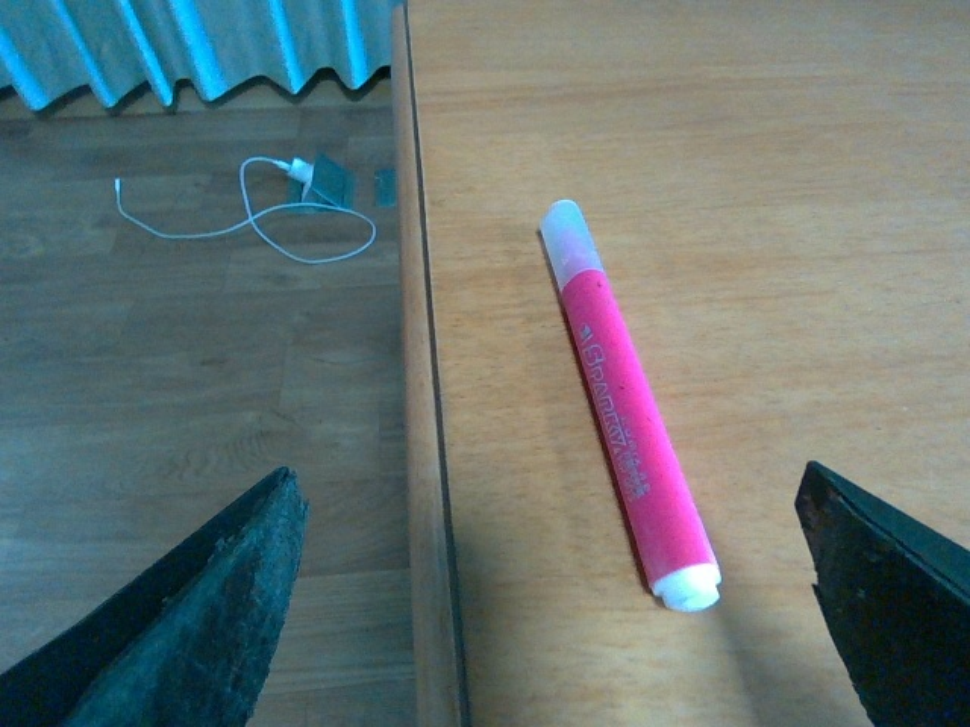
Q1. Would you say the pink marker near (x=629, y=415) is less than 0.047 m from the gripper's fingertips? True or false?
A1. false

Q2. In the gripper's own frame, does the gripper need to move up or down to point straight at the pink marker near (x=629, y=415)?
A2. down

